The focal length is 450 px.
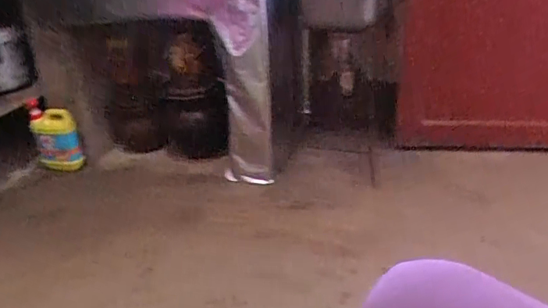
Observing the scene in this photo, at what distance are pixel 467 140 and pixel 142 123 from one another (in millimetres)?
1064

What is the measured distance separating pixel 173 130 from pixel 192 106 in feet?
0.575

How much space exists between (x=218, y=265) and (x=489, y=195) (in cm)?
83.2

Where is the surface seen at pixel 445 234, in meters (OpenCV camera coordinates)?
(0.476, 0.225, 1.246)

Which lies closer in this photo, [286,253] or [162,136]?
[286,253]

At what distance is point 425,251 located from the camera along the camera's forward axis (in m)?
1.232

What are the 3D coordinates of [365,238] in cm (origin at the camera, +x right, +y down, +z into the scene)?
(23.8, 22.0, 116.3)

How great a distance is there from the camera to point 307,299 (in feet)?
3.249

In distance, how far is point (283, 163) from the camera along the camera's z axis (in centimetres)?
129.7

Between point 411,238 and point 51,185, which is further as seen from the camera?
point 51,185

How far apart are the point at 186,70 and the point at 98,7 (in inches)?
10.56

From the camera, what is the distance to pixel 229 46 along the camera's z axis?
1.085m

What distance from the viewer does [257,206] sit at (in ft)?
4.188

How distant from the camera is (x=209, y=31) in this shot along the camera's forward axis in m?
1.048

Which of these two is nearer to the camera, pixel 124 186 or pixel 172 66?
pixel 172 66

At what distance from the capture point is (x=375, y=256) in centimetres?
112.1

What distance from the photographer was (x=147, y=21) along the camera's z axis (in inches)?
43.52

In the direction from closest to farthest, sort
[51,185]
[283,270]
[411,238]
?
[283,270] → [411,238] → [51,185]

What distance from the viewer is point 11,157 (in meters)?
1.324

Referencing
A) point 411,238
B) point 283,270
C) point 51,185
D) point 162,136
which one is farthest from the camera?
point 162,136

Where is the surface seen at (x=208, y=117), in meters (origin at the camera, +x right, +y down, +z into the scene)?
(-0.200, -0.111, 1.375)

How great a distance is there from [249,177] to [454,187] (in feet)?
2.005

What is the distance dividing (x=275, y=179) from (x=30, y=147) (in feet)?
2.437
